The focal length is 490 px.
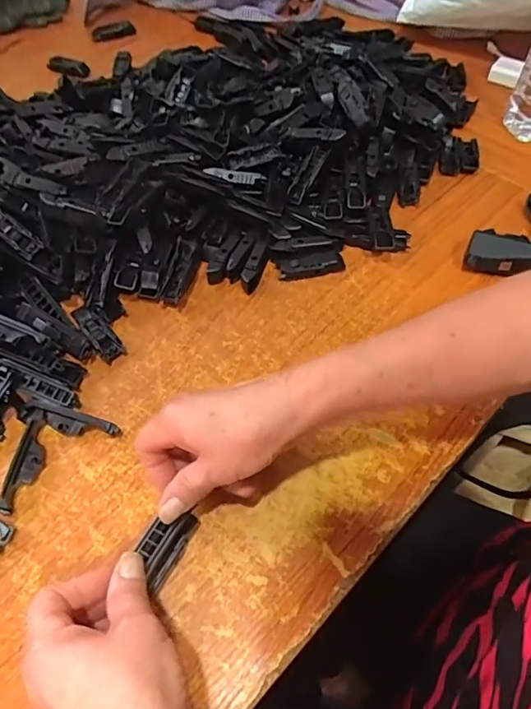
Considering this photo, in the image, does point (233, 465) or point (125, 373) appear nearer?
point (233, 465)

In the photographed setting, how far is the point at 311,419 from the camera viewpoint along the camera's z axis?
30.0cm

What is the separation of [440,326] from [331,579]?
7.36 inches

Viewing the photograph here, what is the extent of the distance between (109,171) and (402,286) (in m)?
0.31

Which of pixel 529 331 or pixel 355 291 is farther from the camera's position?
pixel 355 291

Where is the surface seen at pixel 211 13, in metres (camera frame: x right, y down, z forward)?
(-0.086, -0.545, 0.791)

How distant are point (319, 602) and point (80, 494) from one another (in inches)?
7.53

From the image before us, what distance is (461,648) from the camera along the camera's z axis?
0.34 meters

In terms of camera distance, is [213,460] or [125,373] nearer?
[213,460]

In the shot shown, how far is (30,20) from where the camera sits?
76.3 cm

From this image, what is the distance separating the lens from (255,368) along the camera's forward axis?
437mm

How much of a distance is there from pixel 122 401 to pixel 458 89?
60.3cm

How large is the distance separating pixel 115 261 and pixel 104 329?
2.96 inches

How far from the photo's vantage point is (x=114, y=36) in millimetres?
753

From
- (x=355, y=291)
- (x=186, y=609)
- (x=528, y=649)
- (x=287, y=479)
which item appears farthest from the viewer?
(x=355, y=291)

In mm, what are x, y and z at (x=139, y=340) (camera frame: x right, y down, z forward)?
(-115, -12, 452)

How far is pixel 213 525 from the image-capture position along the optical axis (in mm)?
362

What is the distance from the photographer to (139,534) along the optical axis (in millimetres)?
360

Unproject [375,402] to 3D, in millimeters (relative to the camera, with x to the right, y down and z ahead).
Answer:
(67, 30, 304)

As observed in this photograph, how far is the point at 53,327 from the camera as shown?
429mm

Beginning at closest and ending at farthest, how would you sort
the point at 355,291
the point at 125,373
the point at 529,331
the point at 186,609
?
1. the point at 529,331
2. the point at 186,609
3. the point at 125,373
4. the point at 355,291

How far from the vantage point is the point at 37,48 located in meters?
0.72

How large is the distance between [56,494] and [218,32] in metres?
0.70
